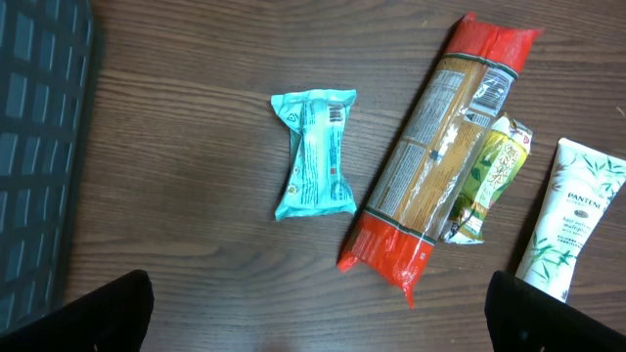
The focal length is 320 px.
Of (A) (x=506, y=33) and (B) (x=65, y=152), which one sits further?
(A) (x=506, y=33)

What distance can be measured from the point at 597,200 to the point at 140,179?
1.554 feet

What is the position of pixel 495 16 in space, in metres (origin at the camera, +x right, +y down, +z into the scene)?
(0.207, -0.183, 0.358)

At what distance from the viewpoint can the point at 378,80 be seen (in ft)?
1.125

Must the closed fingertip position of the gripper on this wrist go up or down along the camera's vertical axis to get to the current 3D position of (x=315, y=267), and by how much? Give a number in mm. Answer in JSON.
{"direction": "down", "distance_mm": 62}

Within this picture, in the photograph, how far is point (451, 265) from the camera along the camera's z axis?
0.356 meters

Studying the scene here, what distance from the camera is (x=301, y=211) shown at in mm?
307

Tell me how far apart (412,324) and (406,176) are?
0.563ft

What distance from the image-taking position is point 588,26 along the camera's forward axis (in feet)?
1.223

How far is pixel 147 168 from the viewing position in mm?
316

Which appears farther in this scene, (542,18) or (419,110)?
(542,18)

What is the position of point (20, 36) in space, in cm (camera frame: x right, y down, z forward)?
(-18.0, -8.6, 19.3)

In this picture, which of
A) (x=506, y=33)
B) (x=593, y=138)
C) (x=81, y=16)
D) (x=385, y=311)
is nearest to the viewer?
(x=81, y=16)

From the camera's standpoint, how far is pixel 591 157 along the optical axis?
0.355 metres

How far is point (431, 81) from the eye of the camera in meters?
0.328

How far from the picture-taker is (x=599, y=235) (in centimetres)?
37.9

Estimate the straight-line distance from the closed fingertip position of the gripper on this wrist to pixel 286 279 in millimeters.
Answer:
252

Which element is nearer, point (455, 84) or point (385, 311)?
point (455, 84)

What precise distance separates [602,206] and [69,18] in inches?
20.72

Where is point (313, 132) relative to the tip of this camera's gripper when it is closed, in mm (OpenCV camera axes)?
(0, -76, 205)

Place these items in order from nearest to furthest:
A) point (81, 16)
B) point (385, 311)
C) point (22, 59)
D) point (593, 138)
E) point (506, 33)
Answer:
1. point (22, 59)
2. point (81, 16)
3. point (506, 33)
4. point (385, 311)
5. point (593, 138)

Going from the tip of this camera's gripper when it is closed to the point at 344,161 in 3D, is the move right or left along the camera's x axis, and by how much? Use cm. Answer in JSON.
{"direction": "right", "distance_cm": 3.4}

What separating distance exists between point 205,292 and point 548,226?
369mm

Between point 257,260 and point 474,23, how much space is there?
329 millimetres

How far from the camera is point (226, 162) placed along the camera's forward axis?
0.325 metres

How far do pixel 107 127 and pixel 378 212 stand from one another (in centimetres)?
27.9

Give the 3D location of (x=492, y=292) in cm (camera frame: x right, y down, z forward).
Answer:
(5.0, 3.3, 8.9)
